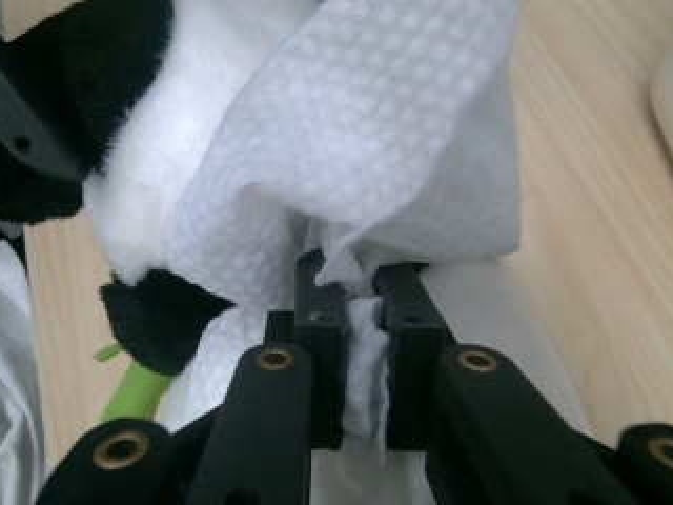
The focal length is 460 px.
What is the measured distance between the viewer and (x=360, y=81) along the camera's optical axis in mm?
73

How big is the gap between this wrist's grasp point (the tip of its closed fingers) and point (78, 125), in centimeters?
9.2

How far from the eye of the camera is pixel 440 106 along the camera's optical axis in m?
0.072

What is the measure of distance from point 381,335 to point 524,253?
0.163 metres

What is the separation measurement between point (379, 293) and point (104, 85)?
101 mm

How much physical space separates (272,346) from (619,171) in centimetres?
23.1

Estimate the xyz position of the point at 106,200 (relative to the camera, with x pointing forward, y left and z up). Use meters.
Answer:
(0.133, 0.070, 0.016)

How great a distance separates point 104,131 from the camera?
131 millimetres

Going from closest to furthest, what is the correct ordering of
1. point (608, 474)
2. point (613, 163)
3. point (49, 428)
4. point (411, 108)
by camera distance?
point (608, 474) → point (411, 108) → point (49, 428) → point (613, 163)

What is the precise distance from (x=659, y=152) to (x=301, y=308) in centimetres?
23.9

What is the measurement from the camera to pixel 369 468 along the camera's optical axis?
8.2cm

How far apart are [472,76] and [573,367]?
6.91 inches

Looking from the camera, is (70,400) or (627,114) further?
(627,114)

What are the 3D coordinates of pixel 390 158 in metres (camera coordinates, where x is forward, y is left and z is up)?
(0.075, -0.009, 0.015)

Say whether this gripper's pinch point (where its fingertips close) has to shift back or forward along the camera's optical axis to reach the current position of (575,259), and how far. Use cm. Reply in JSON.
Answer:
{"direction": "forward", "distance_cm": 11.1}

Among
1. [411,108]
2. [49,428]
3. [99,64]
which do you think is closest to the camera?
[411,108]

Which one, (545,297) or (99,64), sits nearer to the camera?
(99,64)

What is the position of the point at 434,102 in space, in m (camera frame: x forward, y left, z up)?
(0.072, -0.015, 0.023)

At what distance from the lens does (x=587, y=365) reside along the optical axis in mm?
206

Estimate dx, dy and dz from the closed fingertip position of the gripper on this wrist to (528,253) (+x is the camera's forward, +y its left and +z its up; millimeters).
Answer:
(113, -91, 8)

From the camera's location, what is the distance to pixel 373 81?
0.238ft

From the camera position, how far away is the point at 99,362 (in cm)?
21.4

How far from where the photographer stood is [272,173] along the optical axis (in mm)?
79

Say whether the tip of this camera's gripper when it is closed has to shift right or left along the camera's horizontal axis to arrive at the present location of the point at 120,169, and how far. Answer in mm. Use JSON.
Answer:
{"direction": "left", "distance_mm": 64}

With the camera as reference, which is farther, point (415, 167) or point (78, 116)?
point (78, 116)

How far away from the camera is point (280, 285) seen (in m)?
0.098

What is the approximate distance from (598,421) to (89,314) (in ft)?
0.784
